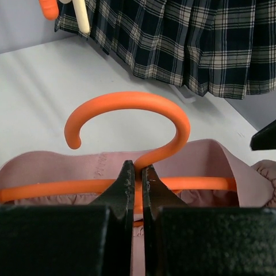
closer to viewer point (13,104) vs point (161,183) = Point (161,183).
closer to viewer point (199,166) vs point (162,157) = Point (162,157).
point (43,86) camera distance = 23.8 in.
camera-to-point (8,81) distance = 23.1 in.
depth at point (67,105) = 23.1 in.
